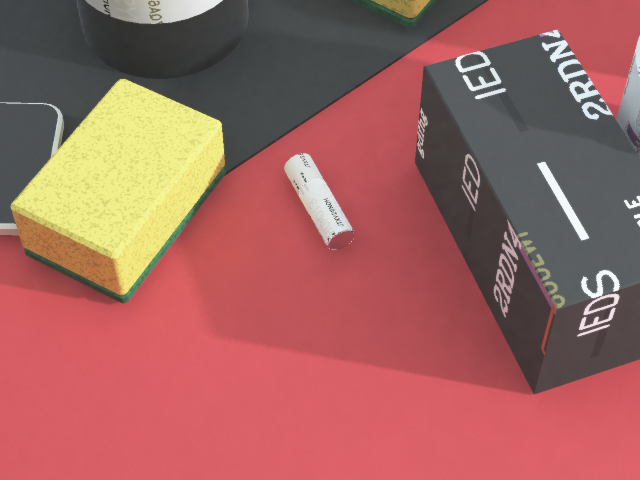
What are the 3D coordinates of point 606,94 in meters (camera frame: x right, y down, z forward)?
(0.145, -0.074, 0.687)

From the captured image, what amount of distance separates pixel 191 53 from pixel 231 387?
0.602 feet

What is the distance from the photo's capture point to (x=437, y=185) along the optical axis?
0.635 meters

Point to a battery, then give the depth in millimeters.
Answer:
[319, 201], 631 millimeters

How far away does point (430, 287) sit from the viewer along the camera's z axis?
0.620 m

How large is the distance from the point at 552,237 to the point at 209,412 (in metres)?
0.164

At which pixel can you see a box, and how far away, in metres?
[538, 203], 0.559 metres

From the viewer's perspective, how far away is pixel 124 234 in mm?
587

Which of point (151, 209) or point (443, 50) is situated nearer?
point (151, 209)

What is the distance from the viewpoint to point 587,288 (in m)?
0.535

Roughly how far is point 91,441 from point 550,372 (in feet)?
0.647

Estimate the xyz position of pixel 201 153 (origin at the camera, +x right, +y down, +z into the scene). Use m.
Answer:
(-0.054, -0.039, 0.617)

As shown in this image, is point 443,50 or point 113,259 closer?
point 113,259

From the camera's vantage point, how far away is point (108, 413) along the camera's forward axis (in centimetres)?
58.3

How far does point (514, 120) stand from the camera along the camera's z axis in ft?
1.919

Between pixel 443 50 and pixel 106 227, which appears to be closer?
pixel 106 227

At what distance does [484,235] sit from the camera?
0.590m

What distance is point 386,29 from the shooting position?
710 mm

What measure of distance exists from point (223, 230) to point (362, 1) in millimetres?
159
